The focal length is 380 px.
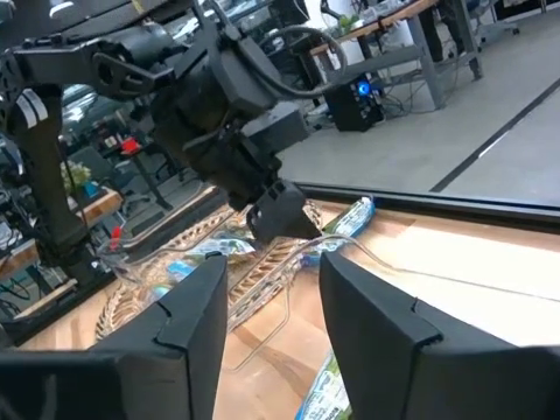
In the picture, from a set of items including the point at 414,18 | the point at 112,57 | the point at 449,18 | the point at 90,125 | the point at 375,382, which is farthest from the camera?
the point at 90,125

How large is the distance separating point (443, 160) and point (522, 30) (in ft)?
9.302

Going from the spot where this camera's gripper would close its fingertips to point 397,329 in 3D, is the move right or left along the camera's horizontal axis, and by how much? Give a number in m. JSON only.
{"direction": "right", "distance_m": 0.019}

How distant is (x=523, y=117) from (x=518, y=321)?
9.021 ft

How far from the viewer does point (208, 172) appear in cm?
35.7

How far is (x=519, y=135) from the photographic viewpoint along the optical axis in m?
2.372

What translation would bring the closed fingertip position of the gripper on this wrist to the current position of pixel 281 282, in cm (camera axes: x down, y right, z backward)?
(6.7, 0.1, -33.8)

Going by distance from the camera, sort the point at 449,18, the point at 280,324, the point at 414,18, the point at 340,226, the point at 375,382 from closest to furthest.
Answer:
the point at 375,382
the point at 280,324
the point at 340,226
the point at 414,18
the point at 449,18

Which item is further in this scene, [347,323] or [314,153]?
[314,153]

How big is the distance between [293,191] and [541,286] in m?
0.198

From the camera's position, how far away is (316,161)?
366.1 centimetres

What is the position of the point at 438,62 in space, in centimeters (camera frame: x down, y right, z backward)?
(-132.9, 141.2, -353.6)

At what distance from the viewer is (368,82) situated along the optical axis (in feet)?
12.010

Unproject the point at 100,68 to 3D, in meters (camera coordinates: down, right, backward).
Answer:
(-0.123, -0.155, -0.315)

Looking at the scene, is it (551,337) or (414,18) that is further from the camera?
(414,18)

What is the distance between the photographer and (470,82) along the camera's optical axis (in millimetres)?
3605

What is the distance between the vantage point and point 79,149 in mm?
4233

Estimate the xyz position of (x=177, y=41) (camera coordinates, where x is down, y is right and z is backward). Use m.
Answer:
(-0.162, -0.098, -0.355)

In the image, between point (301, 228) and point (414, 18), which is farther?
point (414, 18)

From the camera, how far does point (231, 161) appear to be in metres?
0.356

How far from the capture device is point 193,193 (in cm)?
450.3

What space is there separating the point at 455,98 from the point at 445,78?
11.35 inches

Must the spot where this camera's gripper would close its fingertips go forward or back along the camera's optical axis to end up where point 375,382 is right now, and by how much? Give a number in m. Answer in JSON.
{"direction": "back", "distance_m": 0.034}

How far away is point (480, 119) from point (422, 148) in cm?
45.2

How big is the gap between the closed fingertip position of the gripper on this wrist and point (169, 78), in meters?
0.256

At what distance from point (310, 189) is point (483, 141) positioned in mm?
2288

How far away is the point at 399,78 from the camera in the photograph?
11.994 feet
